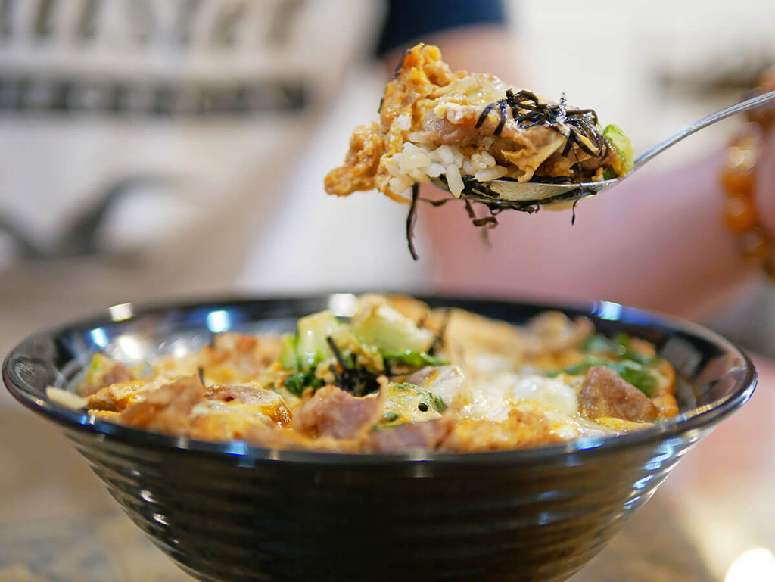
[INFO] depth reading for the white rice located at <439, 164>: 29.1 centimeters
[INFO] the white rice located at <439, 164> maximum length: 3.2 centimeters
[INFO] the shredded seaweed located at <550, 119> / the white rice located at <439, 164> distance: 3.1 centimeters
